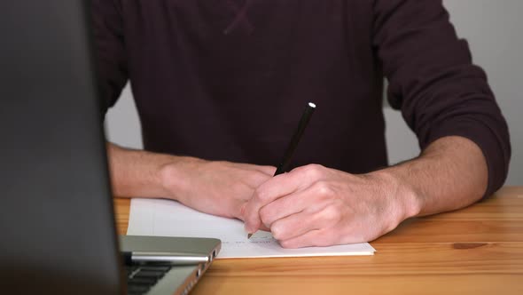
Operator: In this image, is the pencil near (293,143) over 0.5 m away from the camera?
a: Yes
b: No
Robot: a: Yes
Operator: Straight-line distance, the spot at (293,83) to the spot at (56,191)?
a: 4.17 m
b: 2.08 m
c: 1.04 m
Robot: c: 1.04 m
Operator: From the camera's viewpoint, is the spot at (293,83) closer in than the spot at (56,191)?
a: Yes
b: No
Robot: b: No
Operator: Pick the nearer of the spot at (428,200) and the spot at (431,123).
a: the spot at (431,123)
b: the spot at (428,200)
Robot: b: the spot at (428,200)
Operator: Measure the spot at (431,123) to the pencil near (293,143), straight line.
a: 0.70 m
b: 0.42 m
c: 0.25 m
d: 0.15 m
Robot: b: 0.42 m
